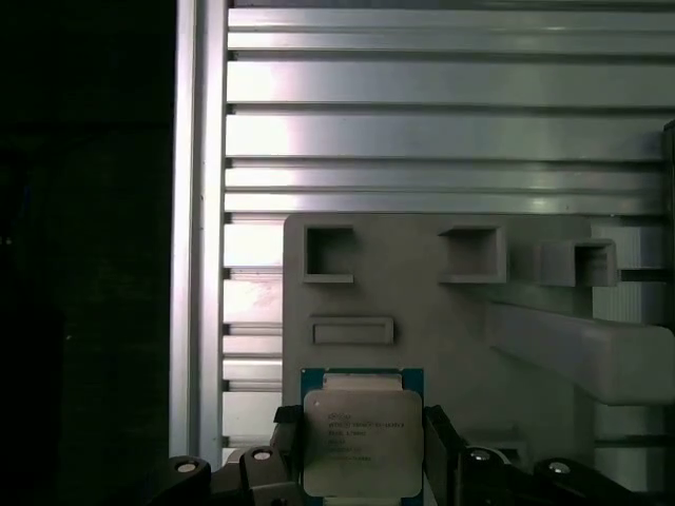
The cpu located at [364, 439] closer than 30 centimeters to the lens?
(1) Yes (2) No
(1) Yes

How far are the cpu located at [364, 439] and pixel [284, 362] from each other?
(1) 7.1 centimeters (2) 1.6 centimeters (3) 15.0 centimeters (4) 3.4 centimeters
(3) 15.0 centimeters

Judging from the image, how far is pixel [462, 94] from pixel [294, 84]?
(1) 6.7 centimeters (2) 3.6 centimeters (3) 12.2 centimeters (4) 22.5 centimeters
(3) 12.2 centimeters

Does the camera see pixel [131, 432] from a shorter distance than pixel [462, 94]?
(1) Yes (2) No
(2) No

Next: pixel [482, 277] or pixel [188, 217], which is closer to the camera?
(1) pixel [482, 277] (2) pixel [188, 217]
(1) pixel [482, 277]

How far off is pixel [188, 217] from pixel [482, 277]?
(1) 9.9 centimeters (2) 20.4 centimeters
(2) 20.4 centimeters

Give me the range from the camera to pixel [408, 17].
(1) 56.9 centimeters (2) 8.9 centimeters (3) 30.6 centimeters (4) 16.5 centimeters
(3) 30.6 centimeters

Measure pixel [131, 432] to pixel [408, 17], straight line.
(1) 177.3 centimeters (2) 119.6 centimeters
(2) 119.6 centimeters

